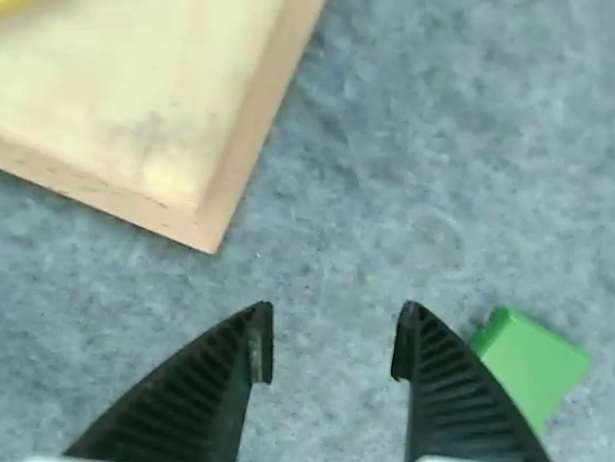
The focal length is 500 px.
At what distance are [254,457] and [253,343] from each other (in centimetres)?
8.8

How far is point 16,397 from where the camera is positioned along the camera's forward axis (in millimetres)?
170

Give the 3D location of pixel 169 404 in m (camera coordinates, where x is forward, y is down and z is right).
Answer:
(0.090, 0.031, -0.025)

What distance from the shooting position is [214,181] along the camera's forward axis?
0.472ft

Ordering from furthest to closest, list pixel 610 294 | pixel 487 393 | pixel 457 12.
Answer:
1. pixel 610 294
2. pixel 457 12
3. pixel 487 393

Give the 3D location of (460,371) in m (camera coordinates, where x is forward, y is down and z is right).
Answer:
(0.099, 0.027, 0.030)

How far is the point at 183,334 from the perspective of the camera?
0.543ft

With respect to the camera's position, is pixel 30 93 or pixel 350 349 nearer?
pixel 30 93

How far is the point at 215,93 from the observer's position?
143 mm

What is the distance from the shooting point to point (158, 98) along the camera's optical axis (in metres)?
0.143

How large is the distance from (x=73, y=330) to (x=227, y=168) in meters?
0.076

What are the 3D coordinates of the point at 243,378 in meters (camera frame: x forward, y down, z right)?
(0.107, 0.031, -0.014)

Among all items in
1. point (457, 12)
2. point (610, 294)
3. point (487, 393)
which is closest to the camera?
point (487, 393)

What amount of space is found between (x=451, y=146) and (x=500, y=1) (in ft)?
0.135

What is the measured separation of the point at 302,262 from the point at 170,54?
72 mm

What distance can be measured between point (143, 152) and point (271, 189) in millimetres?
39

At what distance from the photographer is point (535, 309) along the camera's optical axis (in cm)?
16.5

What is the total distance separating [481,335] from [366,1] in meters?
0.109

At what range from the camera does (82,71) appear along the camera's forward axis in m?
0.141

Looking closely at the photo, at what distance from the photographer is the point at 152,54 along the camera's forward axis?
0.140m

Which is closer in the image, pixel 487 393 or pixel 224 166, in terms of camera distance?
pixel 487 393

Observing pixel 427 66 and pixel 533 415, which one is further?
pixel 533 415

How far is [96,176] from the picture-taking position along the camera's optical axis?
145 millimetres
